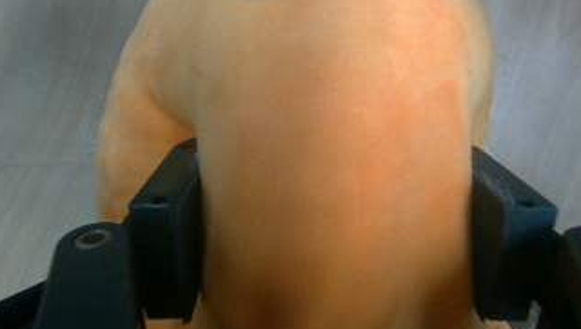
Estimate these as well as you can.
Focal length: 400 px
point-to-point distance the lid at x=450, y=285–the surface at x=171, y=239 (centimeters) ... Not in frame.
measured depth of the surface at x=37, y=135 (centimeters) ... 18.9
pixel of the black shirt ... Not found.
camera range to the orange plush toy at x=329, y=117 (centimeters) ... 6.7
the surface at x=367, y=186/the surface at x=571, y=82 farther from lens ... surface at x=571, y=82
